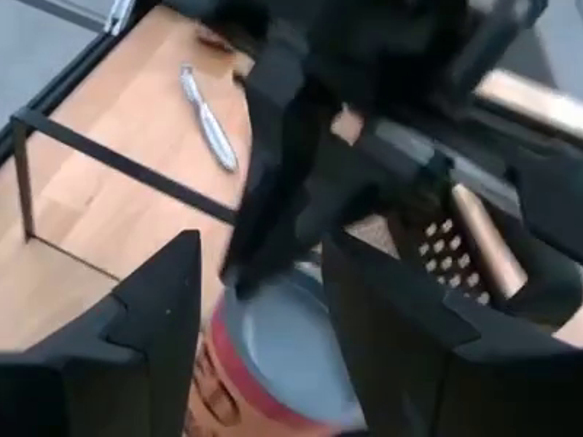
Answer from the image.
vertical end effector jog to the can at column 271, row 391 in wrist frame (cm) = 7 down
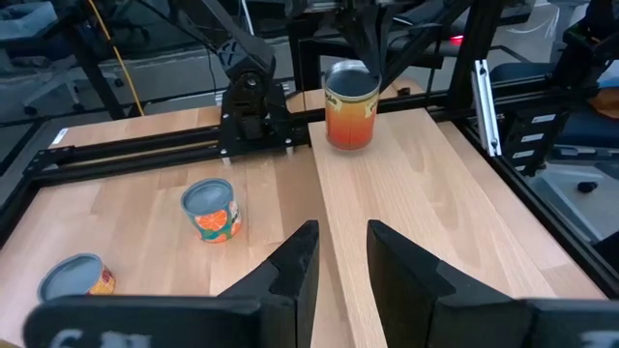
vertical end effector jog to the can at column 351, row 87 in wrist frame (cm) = 3 up
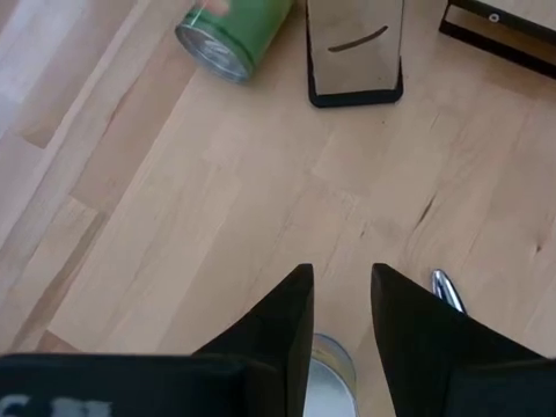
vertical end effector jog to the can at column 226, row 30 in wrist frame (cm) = 9 up
